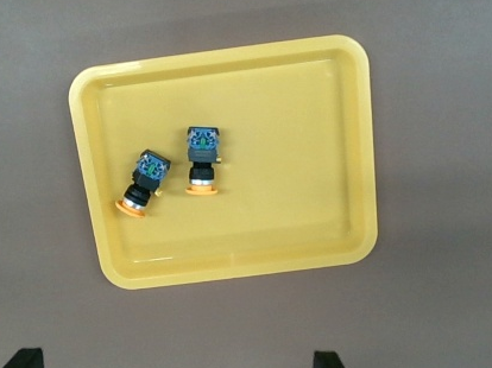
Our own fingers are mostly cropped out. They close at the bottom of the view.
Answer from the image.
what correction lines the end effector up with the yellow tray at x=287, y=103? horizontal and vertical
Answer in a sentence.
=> Jog 0.10 m right and 0.12 m up.
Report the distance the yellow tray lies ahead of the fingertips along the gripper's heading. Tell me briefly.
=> Around 0.39 m to go.
